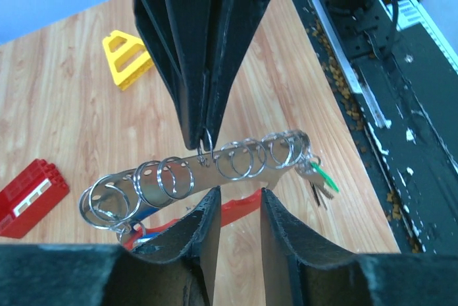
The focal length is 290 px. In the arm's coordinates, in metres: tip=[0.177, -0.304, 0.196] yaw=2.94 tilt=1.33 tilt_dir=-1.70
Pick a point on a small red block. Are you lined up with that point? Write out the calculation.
Small red block: at (22, 196)
Where the gripper would land if lowered vertically: (291, 244)
Error right in the image ≈ -0.409 m
Error up in the image ≈ 0.083 m
Image right, in the arm's axes = (cos(yaw), sin(yaw)) = (cos(2.94), sin(2.94)) = (-0.980, 0.200)
Image up, in the arm's axes = (-sin(yaw), cos(yaw)) = (-0.200, -0.980)
Move = error right × image right + error up × image up = -0.409 × (-0.980, 0.200) + 0.083 × (-0.200, -0.980) = (0.384, -0.163) m
Target = tip + move = (0.177, -0.304) + (0.384, -0.163) = (0.561, -0.467) m
Length of the move = √(0.384² + (-0.163)²) = 0.417 m
Lined up (within 0.02 m)? 0.417 ≥ 0.02, so no
